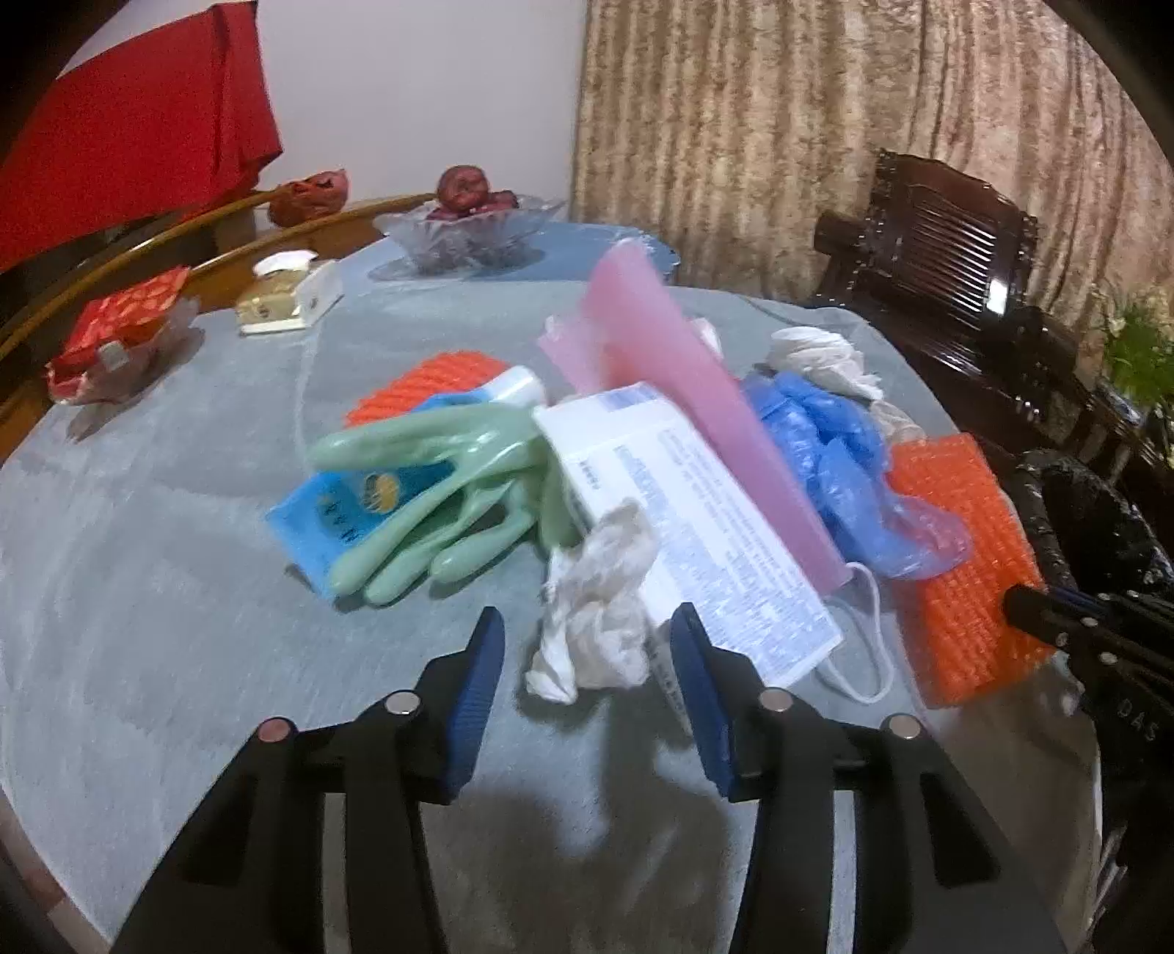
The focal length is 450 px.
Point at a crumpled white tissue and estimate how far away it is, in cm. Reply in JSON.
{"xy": [594, 609], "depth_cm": 10.7}
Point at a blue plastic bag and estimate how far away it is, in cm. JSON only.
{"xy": [837, 439], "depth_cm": 17.1}
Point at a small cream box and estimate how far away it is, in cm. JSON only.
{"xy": [287, 301], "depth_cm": 37.3}
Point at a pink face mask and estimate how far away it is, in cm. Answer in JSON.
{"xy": [682, 388], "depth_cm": 16.9}
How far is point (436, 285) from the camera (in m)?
0.428
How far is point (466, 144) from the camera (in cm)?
143.8
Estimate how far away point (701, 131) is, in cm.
150.5
